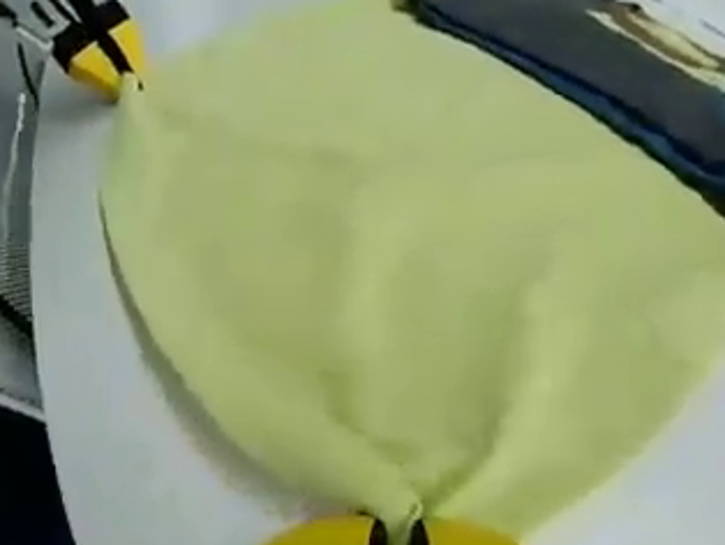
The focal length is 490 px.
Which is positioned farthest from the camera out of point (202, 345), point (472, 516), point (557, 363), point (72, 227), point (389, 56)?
point (389, 56)

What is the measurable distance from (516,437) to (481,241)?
2.93 inches

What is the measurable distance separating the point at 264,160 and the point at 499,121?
0.113 metres

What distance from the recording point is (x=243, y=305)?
0.535 ft

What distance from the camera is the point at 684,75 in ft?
0.842

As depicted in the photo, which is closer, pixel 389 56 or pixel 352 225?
pixel 352 225

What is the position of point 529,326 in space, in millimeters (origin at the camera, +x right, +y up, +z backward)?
(51, -17, -143)

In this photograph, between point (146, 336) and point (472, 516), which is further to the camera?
point (146, 336)

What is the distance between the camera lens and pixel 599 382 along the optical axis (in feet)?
0.428

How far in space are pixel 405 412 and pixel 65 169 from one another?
0.779 ft

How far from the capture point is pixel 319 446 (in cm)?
12.7

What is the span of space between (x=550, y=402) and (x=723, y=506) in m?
0.067

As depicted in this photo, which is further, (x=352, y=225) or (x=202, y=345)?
(x=352, y=225)

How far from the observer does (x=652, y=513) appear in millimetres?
107

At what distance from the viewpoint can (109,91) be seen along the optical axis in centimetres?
27.7

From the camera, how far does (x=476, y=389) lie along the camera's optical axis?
133 mm

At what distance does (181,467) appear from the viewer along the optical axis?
0.439 feet

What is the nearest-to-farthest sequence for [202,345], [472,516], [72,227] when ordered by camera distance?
1. [472,516]
2. [202,345]
3. [72,227]

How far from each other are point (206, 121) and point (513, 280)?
0.594ft

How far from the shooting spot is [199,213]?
0.199m

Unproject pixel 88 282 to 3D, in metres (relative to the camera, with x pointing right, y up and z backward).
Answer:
(-0.117, -0.004, -0.185)

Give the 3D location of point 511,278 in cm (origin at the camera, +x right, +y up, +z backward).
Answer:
(4.9, -0.2, -15.7)

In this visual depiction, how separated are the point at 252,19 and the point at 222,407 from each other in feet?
1.011
